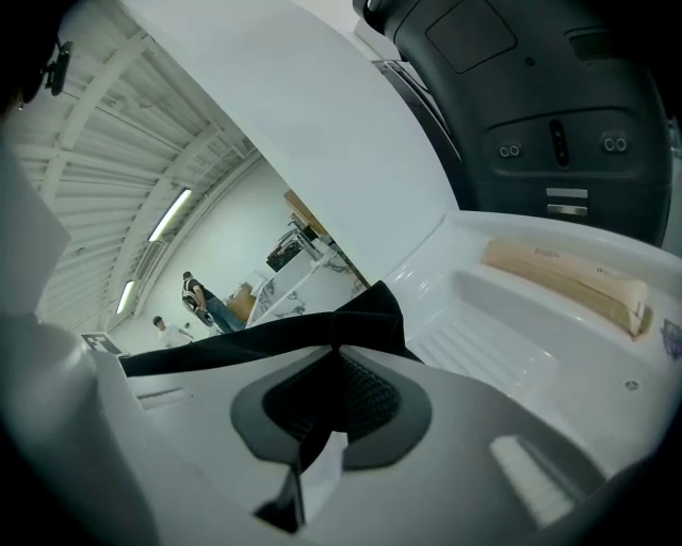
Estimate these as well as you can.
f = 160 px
Depth to point x=214, y=279, please.
About 339.6 centimetres.
From the camera's point of view, how much farther is point x=199, y=180 than point x=379, y=229?
About 198.6 centimetres.
How far away does point x=402, y=199 sit from the point where this was shot?
About 26.1 centimetres.
